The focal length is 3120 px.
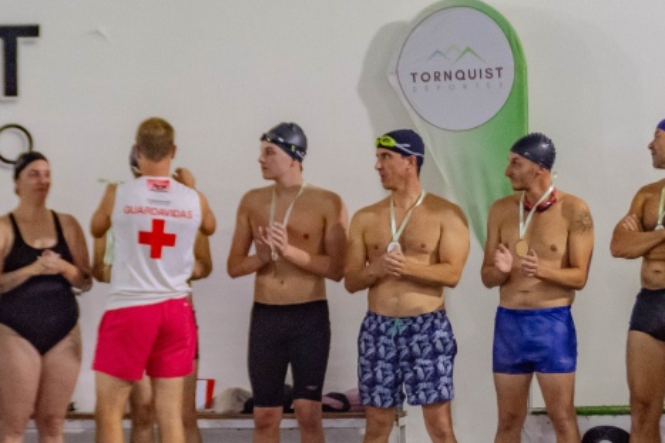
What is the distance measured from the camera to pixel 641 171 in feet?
57.4

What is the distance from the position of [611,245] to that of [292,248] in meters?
1.56

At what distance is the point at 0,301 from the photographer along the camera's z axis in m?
15.6

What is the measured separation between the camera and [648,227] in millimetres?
15094

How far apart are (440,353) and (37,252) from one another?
85.2 inches

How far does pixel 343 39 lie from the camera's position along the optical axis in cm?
1815

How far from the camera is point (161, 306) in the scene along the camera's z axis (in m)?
14.8

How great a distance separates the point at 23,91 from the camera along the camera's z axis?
61.6ft

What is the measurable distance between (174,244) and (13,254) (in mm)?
1206

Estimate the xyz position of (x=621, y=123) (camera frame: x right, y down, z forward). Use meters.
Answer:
(1.63, -0.55, 17.52)

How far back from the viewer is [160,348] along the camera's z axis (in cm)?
1493

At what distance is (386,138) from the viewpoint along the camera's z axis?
15100mm

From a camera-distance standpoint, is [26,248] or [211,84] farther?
[211,84]

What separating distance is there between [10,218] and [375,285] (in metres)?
1.93

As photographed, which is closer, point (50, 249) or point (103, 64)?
point (50, 249)

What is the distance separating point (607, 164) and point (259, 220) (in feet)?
8.79

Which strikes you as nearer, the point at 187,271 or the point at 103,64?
the point at 187,271

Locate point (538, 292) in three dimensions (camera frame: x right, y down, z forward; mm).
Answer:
(986, 340, 14885)

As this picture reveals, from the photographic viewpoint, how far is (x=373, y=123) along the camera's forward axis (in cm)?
1803

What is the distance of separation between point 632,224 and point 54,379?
3.06 m

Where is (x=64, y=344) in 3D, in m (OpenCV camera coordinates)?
(-1.35, 0.62, 15.81)
